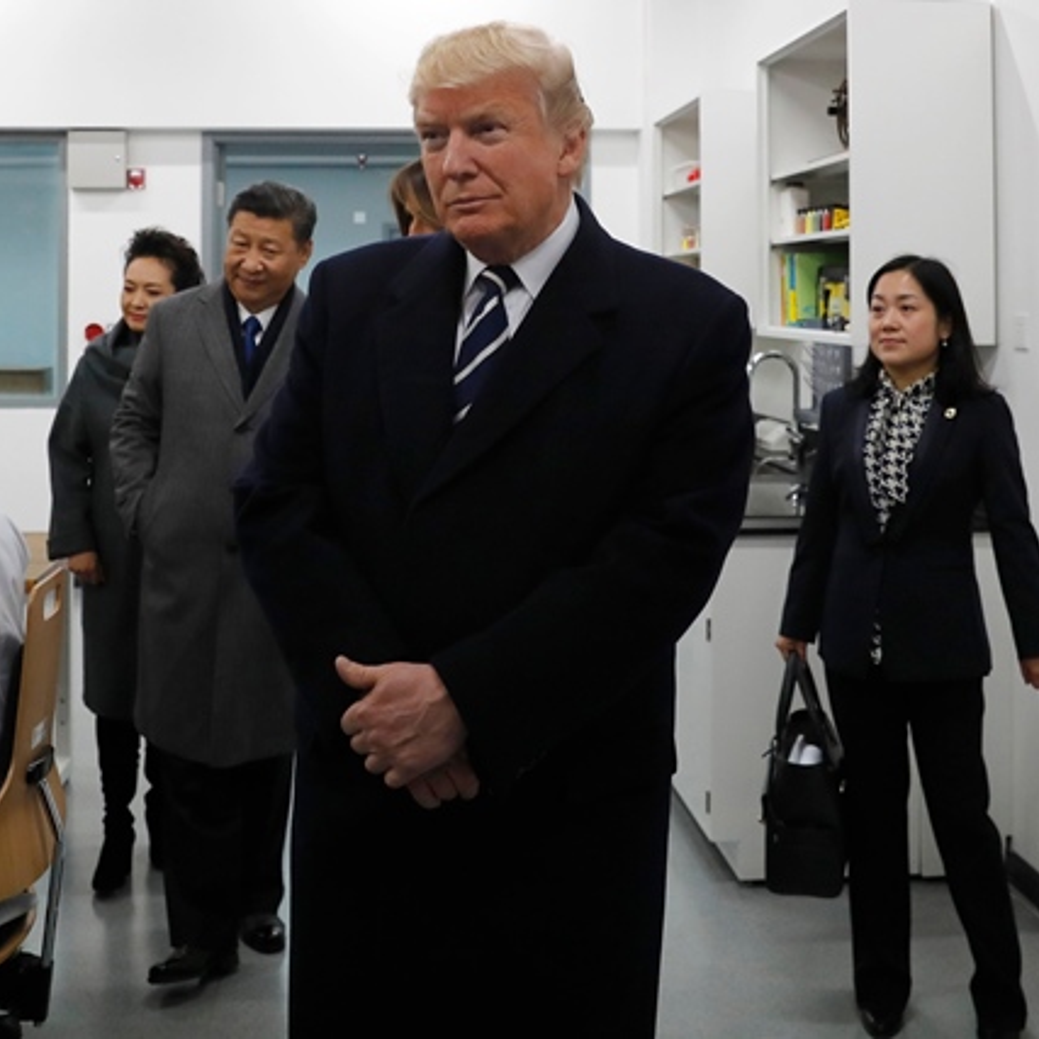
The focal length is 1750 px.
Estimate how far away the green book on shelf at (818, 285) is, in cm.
605.9
